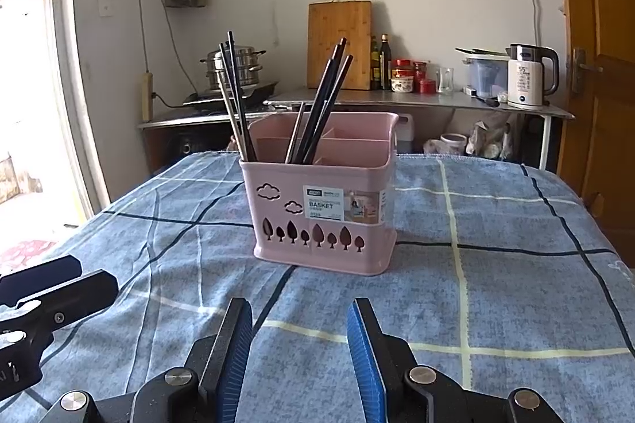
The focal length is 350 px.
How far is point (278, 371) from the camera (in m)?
0.238
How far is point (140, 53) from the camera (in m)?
1.400
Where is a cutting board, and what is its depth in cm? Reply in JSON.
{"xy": [332, 20], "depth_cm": 145.8}
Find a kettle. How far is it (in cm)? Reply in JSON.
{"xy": [527, 90], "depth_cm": 98.7}
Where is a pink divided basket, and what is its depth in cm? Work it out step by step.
Position in the image: (322, 214)
Edge pixels: (246, 190), (392, 194)
Span in pixels = √((392 − 246)² + (194 − 190)²) = 146 px
Physical span ≈ 14.2 cm
Distance from the camera = focal length × physical span / span in pixels = 350 × 14.2 / 146 = 34.0 cm
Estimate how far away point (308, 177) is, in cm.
31.5
